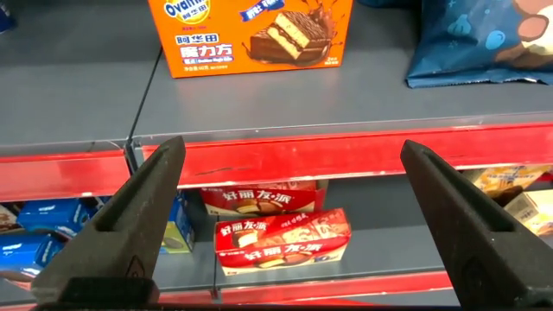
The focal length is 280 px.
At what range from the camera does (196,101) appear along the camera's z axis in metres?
0.270

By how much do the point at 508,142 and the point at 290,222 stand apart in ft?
1.207

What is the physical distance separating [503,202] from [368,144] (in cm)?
59.6

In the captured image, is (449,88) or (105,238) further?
(449,88)

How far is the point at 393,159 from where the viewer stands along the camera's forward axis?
0.258m

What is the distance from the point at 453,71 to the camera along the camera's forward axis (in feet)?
0.899

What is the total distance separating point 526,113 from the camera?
0.254 m

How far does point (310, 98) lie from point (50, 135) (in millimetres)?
234

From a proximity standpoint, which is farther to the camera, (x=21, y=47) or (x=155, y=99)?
(x=21, y=47)

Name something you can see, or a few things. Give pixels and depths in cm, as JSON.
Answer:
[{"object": "orange cake box", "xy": [251, 34], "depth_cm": 26.8}]

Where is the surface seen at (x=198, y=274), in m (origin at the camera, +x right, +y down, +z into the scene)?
(-0.162, 0.251, 0.594)

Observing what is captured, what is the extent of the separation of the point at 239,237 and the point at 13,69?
396 mm

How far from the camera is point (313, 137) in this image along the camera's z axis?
0.793ft

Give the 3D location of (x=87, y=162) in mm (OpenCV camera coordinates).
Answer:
(-161, 6, 241)

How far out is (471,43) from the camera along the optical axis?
25.5 cm

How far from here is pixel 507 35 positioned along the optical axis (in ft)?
0.806

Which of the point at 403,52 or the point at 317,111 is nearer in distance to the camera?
the point at 317,111

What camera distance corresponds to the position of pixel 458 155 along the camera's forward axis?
260mm
